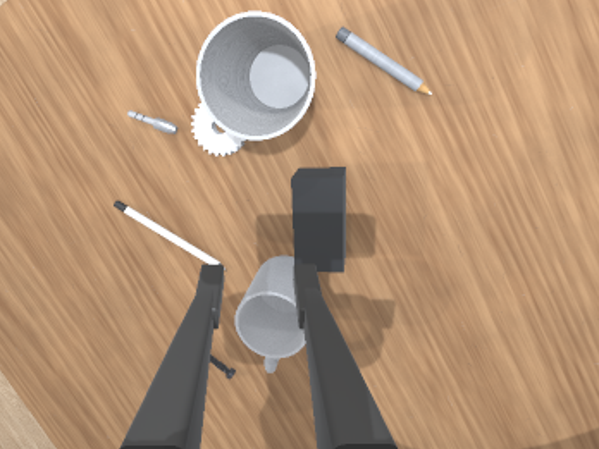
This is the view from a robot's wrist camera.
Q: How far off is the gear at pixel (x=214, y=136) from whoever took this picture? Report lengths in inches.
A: 15.4 in.
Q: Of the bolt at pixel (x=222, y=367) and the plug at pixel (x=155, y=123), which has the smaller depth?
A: The plug.
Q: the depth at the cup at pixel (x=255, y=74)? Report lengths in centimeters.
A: 37.3 cm.
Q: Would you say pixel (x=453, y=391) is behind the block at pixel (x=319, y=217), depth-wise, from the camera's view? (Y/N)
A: Y.
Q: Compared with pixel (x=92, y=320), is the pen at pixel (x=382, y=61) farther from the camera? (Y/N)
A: N.
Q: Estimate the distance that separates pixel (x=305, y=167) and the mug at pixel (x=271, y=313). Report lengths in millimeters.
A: 156 mm.
